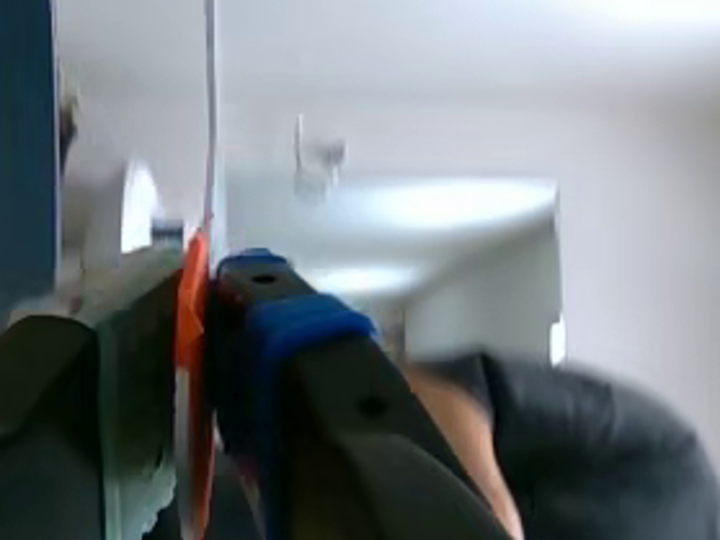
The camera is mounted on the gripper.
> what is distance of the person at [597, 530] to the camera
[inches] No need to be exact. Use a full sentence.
The estimated depth of the person at [597, 530] from the camera is 37 inches.
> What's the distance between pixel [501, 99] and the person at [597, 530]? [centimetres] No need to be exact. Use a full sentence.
In the real scene, pixel [501, 99] and the person at [597, 530] are separated by 197 centimetres, point to point.
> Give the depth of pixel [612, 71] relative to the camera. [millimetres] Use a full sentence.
The camera is separated from pixel [612, 71] by 2593 millimetres.
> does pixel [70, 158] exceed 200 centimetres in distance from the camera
yes
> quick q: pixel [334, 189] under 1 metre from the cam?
no
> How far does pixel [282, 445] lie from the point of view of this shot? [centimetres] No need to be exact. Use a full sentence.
The z-distance from the camera to pixel [282, 445] is 10 centimetres.
